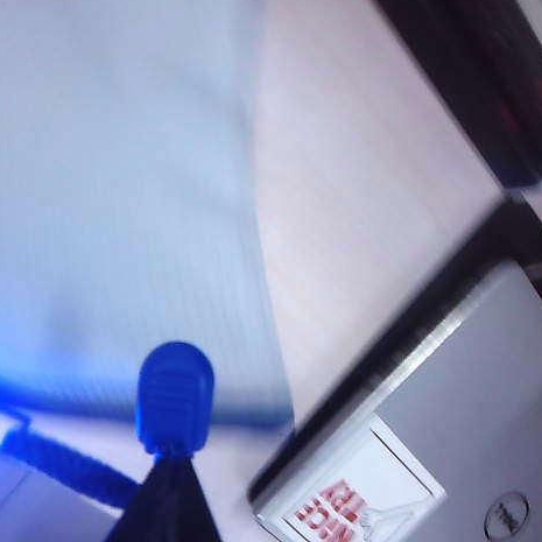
**Estimate how far from the lens the file bag near x=46, y=192 is.
(a) 26 centimetres
(b) 54 centimetres**
a

**Estimate how far from the lens the silver laptop near x=478, y=426 is.
(a) 35 centimetres
(b) 25 centimetres
(c) 50 centimetres**
a

**How far to the left or right of where the gripper is pointing is the silver laptop near x=478, y=426?
(a) 17 centimetres right
(b) 17 centimetres left**
a

**What lateral offset do the fingertips have to make up to be aligned with the file bag near x=46, y=192?
(a) 8 centimetres right
(b) 8 centimetres left**
b

